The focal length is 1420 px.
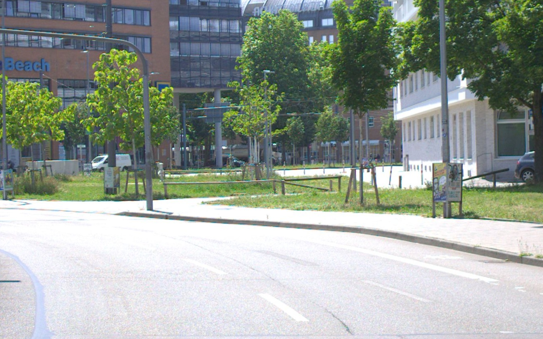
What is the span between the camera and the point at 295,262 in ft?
73.5

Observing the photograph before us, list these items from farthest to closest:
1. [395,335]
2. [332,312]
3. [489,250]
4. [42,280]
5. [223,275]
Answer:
1. [489,250]
2. [223,275]
3. [42,280]
4. [332,312]
5. [395,335]

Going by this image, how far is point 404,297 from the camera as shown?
16.5 meters

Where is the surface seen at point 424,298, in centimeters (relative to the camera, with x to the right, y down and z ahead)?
(178, 149, 1657)

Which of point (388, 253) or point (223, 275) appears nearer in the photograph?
point (223, 275)

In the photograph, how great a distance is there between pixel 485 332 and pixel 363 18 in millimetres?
27340

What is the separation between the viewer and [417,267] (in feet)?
70.7

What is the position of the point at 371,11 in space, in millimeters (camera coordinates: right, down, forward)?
(2827, -4442, 40190)

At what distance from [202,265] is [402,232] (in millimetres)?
8445

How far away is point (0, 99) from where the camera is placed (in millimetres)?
72029

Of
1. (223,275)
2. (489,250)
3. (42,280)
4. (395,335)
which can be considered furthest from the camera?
(489,250)

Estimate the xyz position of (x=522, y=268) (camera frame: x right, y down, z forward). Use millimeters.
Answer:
(3775, 1479, 21426)

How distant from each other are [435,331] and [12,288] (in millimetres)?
6026

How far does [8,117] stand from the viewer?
70.9m

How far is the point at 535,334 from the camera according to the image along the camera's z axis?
515 inches

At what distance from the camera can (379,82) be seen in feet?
131

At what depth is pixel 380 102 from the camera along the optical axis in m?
40.0

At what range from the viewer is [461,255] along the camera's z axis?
2439 cm

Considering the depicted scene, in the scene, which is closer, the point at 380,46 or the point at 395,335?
the point at 395,335

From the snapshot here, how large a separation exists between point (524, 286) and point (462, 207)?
773 inches

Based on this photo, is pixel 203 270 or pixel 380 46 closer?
pixel 203 270

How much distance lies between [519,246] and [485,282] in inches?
224

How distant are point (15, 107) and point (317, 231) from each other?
3142 cm
